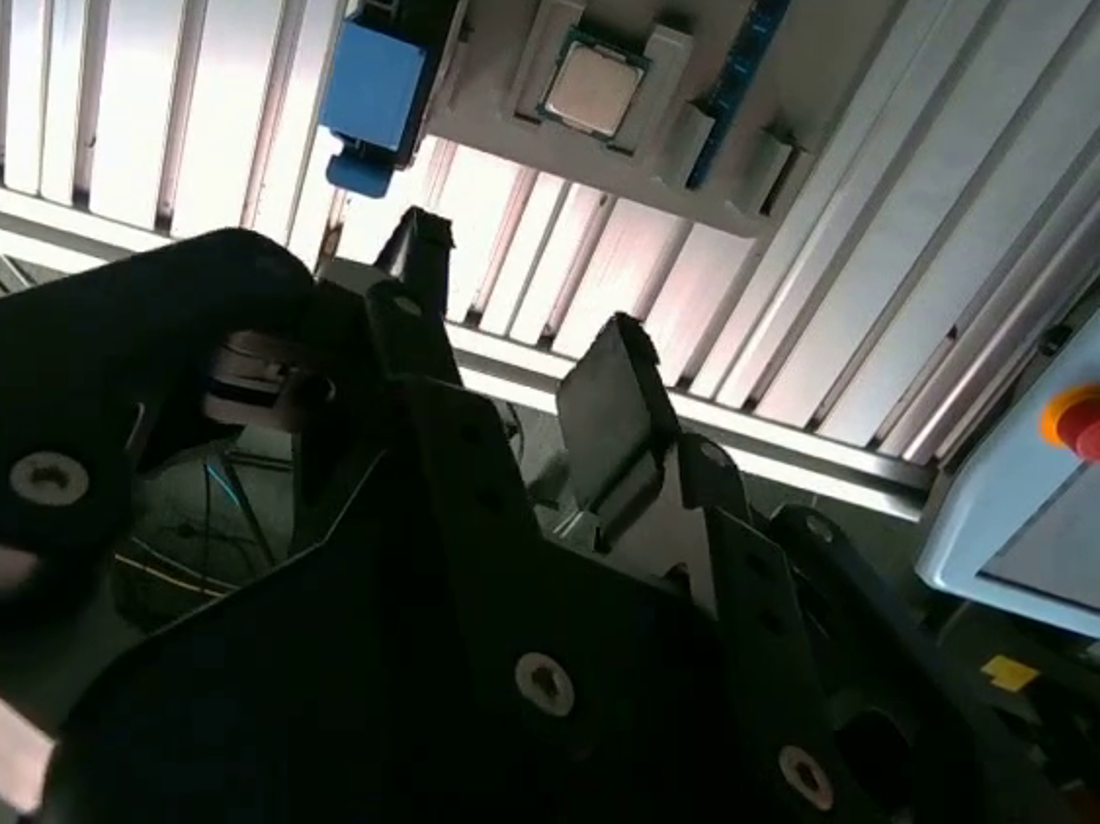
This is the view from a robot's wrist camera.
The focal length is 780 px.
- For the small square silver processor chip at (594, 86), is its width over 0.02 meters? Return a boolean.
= True
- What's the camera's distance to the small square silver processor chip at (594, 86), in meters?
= 0.322
